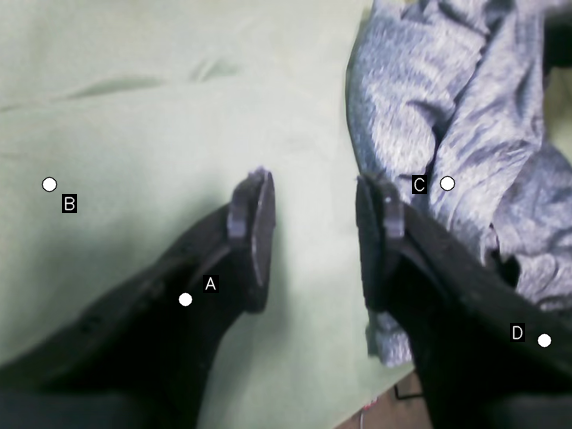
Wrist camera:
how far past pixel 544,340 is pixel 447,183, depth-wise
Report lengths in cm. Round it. About 12 centimeters.
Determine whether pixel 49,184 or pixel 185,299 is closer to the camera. Pixel 185,299.
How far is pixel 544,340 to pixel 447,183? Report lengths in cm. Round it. About 14 centimeters.
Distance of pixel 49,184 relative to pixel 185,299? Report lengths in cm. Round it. About 14 centimeters.
